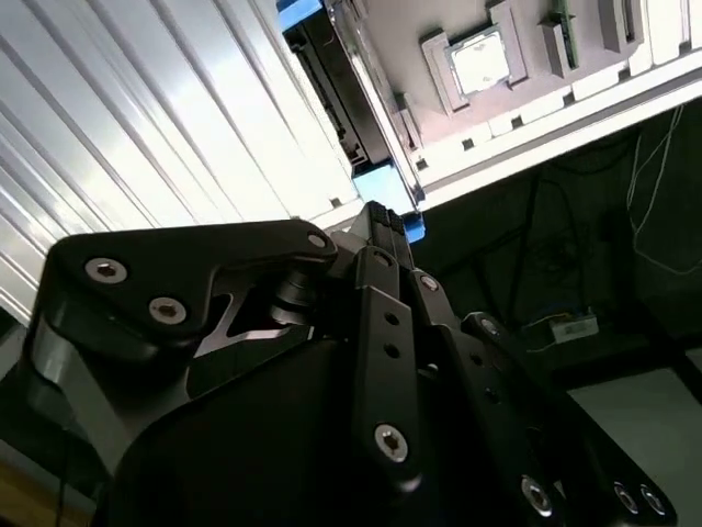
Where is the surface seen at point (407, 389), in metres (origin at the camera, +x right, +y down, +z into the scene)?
(0.010, 0.023, 0.078)

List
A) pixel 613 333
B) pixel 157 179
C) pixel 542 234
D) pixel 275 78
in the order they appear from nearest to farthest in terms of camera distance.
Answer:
1. pixel 275 78
2. pixel 157 179
3. pixel 542 234
4. pixel 613 333

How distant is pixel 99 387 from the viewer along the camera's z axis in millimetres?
66

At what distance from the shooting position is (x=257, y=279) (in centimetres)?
10.1

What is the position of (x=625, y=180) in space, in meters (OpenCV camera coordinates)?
(0.799, -0.234, 1.244)

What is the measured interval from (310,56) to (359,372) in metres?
0.140

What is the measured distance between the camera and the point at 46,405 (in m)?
0.079

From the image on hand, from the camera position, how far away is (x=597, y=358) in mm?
1617

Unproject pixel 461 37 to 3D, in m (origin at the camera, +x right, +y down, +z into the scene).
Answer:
(0.077, -0.154, 0.296)

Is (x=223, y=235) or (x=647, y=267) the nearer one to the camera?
(x=223, y=235)

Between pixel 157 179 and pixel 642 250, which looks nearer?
pixel 157 179

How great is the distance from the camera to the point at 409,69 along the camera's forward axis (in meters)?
0.309

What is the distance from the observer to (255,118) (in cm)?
34.1

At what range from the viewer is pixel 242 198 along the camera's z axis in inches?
14.98

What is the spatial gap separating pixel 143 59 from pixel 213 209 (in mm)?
127

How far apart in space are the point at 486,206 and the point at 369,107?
117.7 centimetres

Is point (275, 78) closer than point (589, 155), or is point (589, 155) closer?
point (275, 78)

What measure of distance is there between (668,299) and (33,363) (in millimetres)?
1816

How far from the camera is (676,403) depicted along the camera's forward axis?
1538mm

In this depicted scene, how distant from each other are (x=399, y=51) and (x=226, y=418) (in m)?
0.298

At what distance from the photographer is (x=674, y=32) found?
29.9 centimetres

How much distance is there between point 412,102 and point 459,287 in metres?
1.179

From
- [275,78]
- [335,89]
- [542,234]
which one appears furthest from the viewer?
[542,234]
